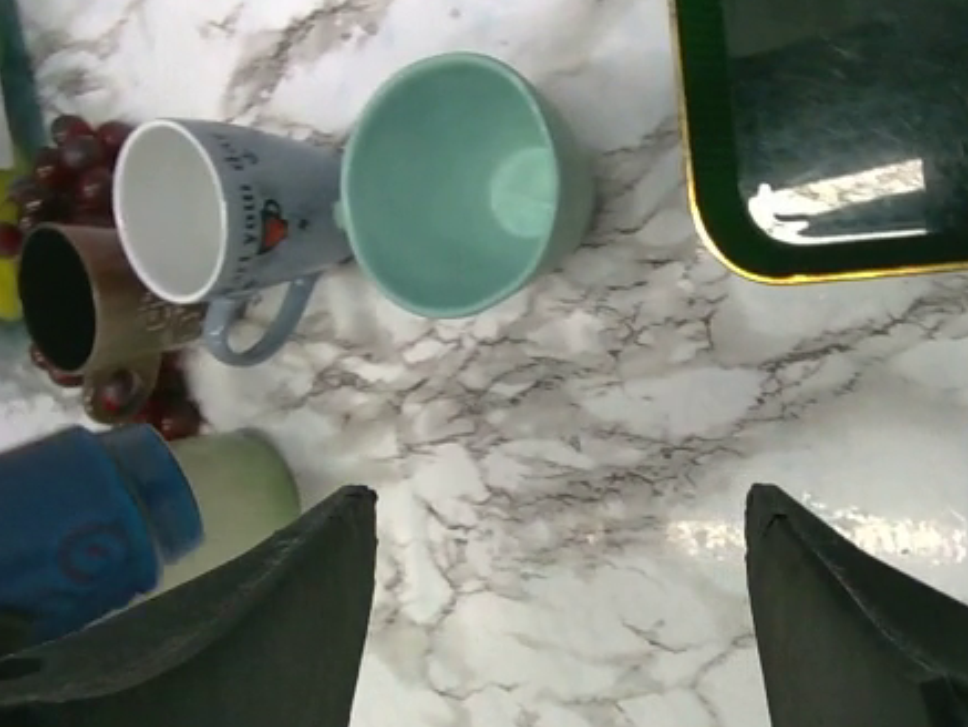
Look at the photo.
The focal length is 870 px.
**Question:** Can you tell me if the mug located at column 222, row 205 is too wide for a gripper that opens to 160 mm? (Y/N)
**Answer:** N

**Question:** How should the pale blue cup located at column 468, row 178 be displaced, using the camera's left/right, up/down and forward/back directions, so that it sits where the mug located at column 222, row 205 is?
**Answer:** 84 mm left, 17 mm down, 31 mm back

